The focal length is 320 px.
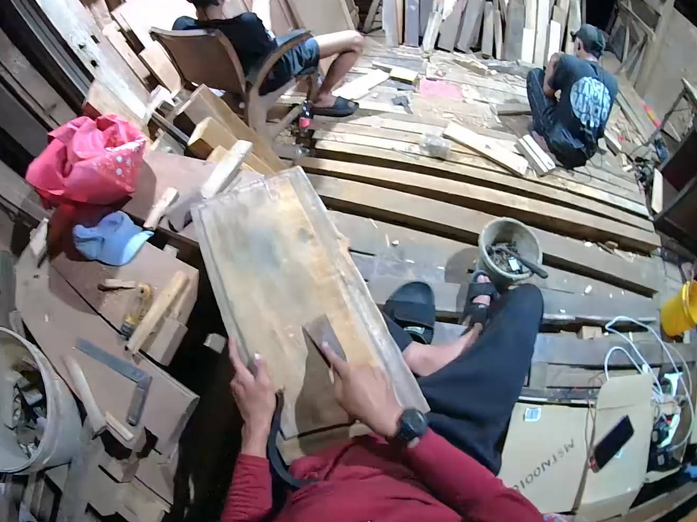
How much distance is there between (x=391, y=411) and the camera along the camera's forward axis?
1.447 feet

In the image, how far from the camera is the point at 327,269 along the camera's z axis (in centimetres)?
63.2

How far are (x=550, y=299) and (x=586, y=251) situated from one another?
1.383ft

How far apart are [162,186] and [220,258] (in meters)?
0.350

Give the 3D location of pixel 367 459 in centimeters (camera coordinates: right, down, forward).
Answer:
(3.9, 32.8, 46.2)

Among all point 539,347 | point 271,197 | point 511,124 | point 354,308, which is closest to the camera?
point 354,308

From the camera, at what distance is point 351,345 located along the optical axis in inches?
22.76

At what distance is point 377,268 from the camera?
4.769 ft

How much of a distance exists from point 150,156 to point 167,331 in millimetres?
620

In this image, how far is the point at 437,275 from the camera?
4.715 feet

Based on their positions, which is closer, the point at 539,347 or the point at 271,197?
the point at 271,197

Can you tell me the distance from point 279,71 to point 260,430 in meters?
1.506

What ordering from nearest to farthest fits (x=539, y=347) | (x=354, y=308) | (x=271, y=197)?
(x=354, y=308) → (x=271, y=197) → (x=539, y=347)

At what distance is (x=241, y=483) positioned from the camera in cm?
40.6

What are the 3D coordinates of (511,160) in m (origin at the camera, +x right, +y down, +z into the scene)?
(0.934, -0.540, 1.594)

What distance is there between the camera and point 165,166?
2.628ft

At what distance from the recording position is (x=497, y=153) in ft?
5.299

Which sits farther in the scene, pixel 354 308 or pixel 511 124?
pixel 511 124

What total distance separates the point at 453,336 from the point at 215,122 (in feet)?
3.575

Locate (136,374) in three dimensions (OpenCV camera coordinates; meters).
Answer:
(-0.418, 0.242, 0.525)

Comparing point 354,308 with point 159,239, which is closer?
point 354,308

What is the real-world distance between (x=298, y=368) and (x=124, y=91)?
119.8 cm

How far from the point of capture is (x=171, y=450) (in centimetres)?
62.7
